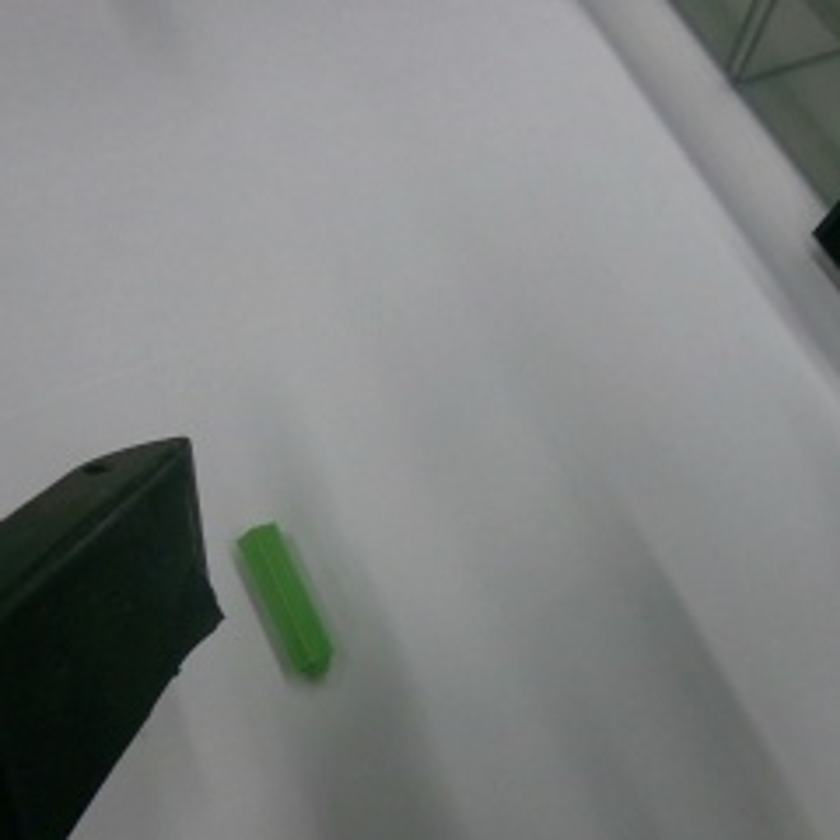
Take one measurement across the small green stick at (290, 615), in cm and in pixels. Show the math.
Real size ≈ 2.7 cm
Edges: (252, 527), (318, 677)
Size in the image = sqrt((318 - 252)^2 + (677 - 527)^2) = 164 px
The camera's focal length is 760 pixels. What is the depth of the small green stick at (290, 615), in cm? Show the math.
Depth = focal length * real size / size in the image = 760 * 2.7 / 164 = 12.5 cm
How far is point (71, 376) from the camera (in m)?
0.138
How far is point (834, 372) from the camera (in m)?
0.152
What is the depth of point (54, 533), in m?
0.066
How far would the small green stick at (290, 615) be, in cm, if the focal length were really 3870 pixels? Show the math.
Depth = focal length * real size / size in the image = 3870 * 2.7 / 164 = 63.7 cm
